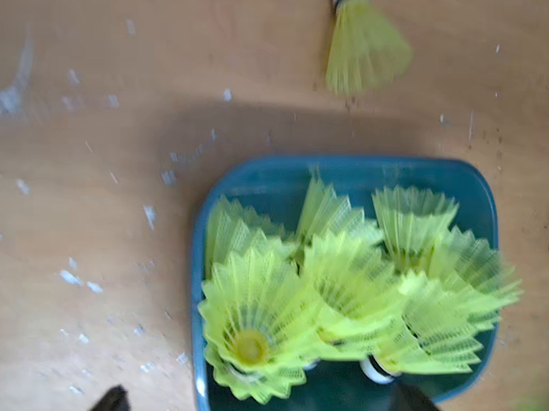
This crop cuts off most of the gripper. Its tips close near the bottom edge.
- how far do I still have to push forward to be even with the neon yellow-green shuttlecock located at (x=415, y=213)
Measure in cm. Return JSON.
- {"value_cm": 18.5}
- how far do the fingers have to go forward to get to the motion-blurred shuttlecock located at (x=353, y=278)
Measure in cm. Return JSON.
- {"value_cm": 13.3}
- Which way, and how far, should the hand shift sideways to be centered on the motion-blurred shuttlecock located at (x=353, y=278)? Measure in cm. Return JSON. Use signs: + is right.
- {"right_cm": 6.8}
- In which lateral direction, left or right, does the neon yellow-green shuttlecock located at (x=415, y=213) sit relative to the gripper? Return JSON.
- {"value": "right"}
